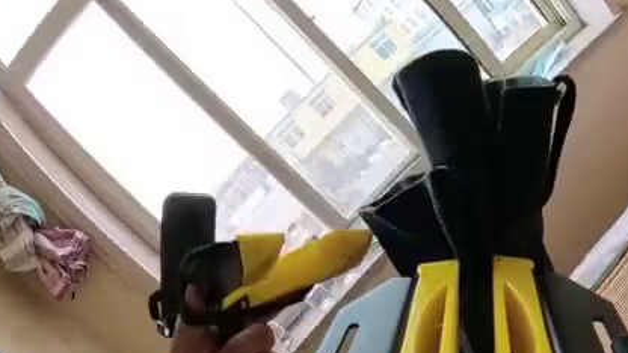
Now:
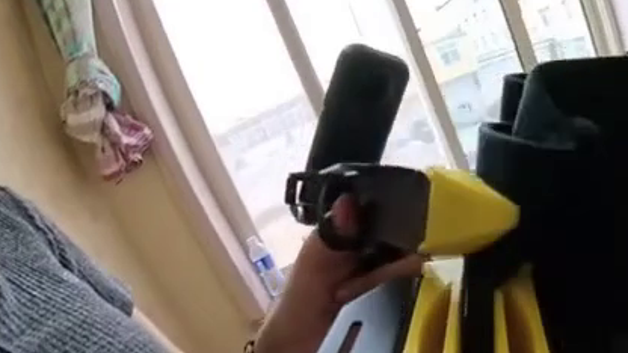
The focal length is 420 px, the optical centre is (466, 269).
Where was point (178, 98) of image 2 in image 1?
[103, 189]
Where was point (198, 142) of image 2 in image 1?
[139, 223]
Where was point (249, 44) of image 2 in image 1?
[150, 106]
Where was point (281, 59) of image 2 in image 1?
[186, 107]
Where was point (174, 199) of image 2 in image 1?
[136, 289]
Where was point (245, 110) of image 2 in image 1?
[171, 173]
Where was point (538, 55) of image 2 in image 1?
out of view
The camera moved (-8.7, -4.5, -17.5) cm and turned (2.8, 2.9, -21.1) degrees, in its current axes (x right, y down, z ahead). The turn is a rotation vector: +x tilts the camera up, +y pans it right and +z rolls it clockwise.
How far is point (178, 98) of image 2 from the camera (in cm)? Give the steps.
Match in image 1: (103, 189)
Lens distortion: too large to triangulate
Estimated depth: about 127.4 cm
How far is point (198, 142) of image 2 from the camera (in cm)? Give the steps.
Match in image 1: (139, 223)
Lens distortion: too large to triangulate
Estimated depth: about 136.3 cm
